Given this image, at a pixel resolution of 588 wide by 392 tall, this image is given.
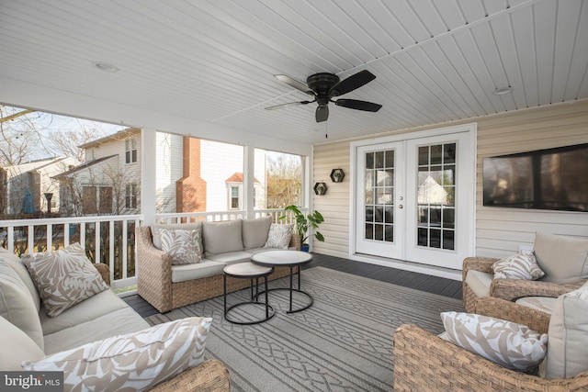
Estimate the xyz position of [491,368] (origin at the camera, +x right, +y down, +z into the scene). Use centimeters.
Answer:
(72, 63, 101)

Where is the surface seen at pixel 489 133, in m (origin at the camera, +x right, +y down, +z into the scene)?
(2.85, -0.91, 4.01)

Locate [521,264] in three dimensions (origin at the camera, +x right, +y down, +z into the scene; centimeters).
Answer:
(205, 62, 248)

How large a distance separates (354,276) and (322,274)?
0.49m

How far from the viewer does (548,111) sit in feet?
11.7

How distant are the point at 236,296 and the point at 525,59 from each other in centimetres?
381

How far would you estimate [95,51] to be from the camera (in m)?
2.25

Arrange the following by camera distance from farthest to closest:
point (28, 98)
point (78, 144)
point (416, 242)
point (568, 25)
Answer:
point (416, 242)
point (78, 144)
point (28, 98)
point (568, 25)

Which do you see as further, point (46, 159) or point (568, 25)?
point (46, 159)

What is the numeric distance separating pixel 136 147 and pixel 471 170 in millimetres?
4896

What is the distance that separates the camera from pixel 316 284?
392 cm

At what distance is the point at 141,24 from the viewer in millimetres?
1910

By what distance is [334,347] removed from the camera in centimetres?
230

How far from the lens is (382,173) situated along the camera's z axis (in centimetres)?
523

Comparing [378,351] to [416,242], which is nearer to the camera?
[378,351]

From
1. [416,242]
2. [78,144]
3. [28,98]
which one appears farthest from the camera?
[416,242]

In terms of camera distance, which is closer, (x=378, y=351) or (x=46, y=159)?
(x=378, y=351)

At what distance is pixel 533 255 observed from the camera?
261 centimetres

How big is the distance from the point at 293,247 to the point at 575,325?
3.60 m

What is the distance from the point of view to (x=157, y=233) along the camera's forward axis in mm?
3398

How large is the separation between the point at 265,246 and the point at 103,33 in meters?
3.21

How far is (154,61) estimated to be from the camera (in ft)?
7.97

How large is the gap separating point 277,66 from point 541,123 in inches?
141
